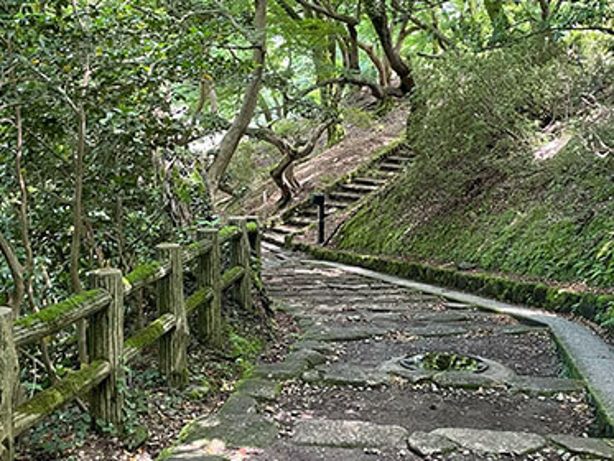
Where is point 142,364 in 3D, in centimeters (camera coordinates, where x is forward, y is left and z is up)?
(487, 106, -87)

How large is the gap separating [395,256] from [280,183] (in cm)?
583

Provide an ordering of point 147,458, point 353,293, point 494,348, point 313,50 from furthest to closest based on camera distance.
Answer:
point 313,50
point 353,293
point 494,348
point 147,458

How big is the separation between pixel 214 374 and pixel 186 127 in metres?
1.80

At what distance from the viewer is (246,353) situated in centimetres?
592

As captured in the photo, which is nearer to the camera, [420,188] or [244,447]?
[244,447]

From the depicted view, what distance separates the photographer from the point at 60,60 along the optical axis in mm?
3852

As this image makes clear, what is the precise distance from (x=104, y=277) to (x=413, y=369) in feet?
8.49

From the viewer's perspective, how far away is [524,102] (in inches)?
423

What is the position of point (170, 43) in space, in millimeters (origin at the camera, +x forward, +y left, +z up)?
(4697, 877, 1216)

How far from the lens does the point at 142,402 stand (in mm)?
4354

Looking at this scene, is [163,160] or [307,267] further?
[307,267]

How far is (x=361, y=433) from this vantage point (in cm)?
413

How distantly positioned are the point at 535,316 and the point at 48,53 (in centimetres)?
522

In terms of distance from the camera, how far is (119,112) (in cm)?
439

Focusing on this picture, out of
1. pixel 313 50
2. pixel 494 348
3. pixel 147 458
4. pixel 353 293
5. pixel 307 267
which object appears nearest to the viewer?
pixel 147 458

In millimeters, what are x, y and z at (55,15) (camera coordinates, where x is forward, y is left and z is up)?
(3845, 1316, 1134)

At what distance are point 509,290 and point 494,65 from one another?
3.83m

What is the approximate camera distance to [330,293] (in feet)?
30.2

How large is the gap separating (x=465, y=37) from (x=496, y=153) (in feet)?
7.45

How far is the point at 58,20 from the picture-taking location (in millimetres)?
3826

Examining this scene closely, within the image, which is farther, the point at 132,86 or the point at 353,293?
the point at 353,293

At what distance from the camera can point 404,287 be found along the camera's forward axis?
32.0 feet
